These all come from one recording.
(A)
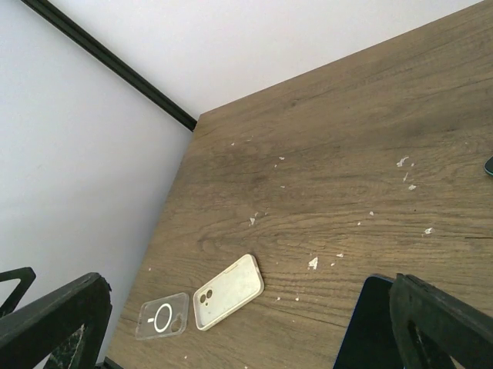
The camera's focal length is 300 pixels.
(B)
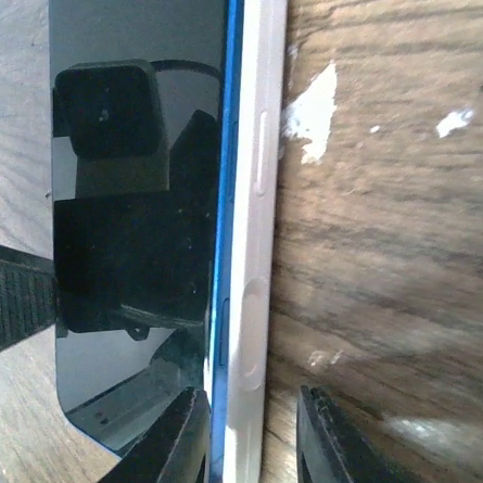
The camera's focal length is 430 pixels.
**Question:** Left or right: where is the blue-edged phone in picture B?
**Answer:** Left

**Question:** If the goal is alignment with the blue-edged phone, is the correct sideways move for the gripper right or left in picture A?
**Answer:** Right

